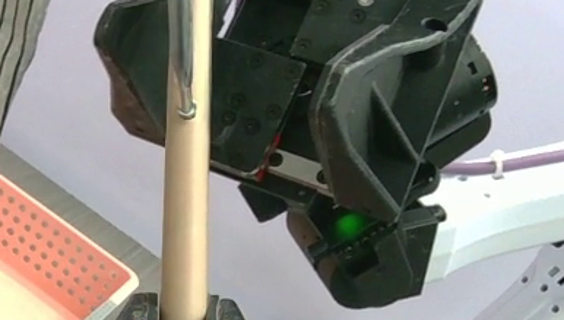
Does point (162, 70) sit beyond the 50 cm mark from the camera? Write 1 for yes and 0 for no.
0
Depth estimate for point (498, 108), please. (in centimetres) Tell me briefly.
From where the picture was taken, point (498, 108) is about 79.5 cm away.
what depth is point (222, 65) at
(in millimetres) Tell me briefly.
Relative to the camera, point (222, 65) sits at a depth of 257 mm.
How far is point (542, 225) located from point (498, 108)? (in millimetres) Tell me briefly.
Going straight from point (542, 225) to point (498, 108) covers 391 mm.
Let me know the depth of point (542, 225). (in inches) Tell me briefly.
Relative to the camera, point (542, 225) sits at a depth of 16.8 in.
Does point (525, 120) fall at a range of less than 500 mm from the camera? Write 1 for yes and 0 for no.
0
